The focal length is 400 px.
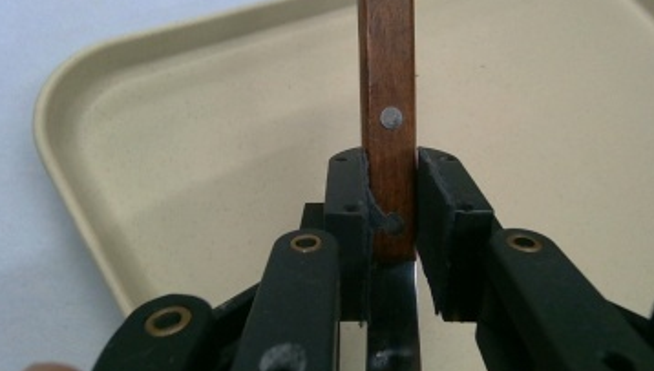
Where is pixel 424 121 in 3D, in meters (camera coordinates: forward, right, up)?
(0.176, 0.044, 0.029)

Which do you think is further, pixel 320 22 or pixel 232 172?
pixel 320 22

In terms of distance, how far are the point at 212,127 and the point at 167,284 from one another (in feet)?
0.187

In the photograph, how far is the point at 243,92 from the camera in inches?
6.15

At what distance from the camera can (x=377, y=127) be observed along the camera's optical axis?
9.1cm

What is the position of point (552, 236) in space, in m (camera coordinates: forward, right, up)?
(0.168, 0.099, -0.023)

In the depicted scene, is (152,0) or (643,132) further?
(643,132)

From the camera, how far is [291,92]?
0.532ft

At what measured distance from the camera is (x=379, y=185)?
93mm

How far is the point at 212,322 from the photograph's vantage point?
2.46 inches

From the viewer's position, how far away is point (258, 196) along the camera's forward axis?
14.1 cm

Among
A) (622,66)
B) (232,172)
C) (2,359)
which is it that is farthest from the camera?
(622,66)

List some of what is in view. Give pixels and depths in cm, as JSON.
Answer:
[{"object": "beige tray", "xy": [190, 123], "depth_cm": 14.5}, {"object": "dark blade", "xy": [393, 342], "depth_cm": 8.9}, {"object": "brown wooden handle", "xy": [384, 68], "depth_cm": 9.1}]

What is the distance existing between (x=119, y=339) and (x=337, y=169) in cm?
5.2

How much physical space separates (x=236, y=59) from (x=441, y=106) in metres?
0.093

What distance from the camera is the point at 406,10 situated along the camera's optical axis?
0.300 ft

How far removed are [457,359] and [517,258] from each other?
0.286ft

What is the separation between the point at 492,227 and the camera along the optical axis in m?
0.074
